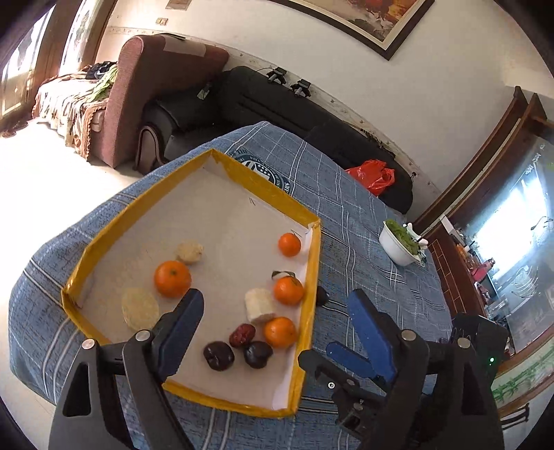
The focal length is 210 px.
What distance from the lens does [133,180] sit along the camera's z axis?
118.3cm

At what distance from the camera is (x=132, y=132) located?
104.3 cm

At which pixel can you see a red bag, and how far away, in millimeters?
(372, 175), 1150 millimeters

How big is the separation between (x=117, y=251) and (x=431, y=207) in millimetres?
2057

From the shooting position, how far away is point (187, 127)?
1104 mm

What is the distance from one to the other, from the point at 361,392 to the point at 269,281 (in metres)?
0.188

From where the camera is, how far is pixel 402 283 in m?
0.448

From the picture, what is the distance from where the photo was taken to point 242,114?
54.00 inches

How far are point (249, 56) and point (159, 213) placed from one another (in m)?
1.836

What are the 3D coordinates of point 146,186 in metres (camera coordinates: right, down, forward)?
(-0.187, -0.068, 0.262)

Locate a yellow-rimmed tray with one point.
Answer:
[313,277]

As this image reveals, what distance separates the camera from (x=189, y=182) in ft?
0.976

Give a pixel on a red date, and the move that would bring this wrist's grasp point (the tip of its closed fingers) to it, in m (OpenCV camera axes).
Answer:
(241, 335), offset (-0.033, 0.066, 0.060)

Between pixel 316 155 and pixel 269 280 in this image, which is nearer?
pixel 269 280

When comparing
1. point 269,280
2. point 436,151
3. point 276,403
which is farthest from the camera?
point 436,151

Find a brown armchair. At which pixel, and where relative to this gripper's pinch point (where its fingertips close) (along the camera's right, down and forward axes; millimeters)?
(139, 100), offset (-811, -818, 753)

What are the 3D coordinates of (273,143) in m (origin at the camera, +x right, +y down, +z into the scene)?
(-0.007, -0.270, 0.603)

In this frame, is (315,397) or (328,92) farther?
(328,92)

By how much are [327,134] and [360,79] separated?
2.015ft

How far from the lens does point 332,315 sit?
0.293 meters

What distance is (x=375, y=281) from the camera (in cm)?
40.0
